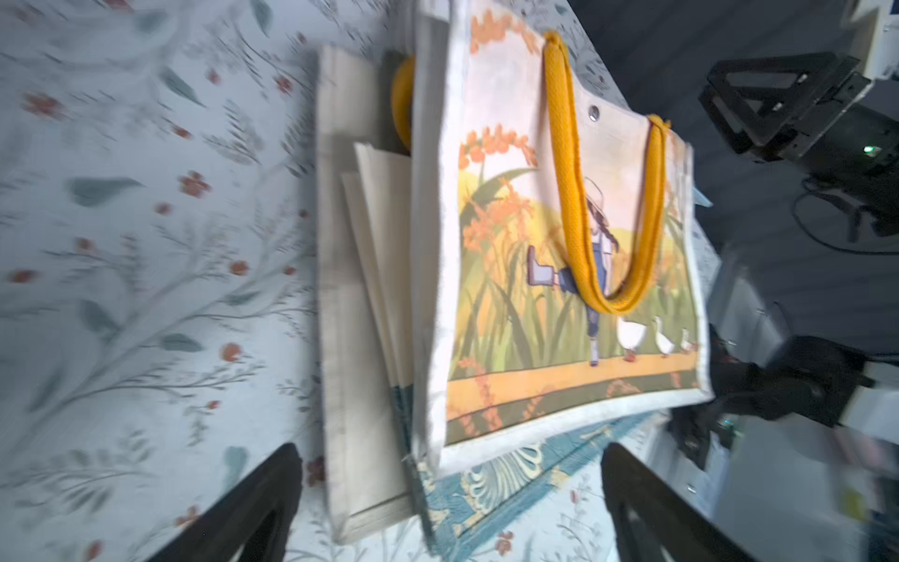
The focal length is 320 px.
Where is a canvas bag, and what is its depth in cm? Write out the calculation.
Pixel: (529, 366)
Edges: (559, 40), (562, 431)
Size in pixels = √((562 - 559)² + (431 - 40)²) = 391 px
Physical size ≈ 25.0 cm
Depth = focal length · physical size / size in pixels = 320 · 25.0 / 391 = 20.5 cm
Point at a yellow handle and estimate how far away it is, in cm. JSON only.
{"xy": [629, 295], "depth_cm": 25.9}
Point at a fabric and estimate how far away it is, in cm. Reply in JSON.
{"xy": [157, 157], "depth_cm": 20.6}
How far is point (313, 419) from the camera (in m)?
0.217
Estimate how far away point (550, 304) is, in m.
0.221
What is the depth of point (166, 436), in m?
0.181
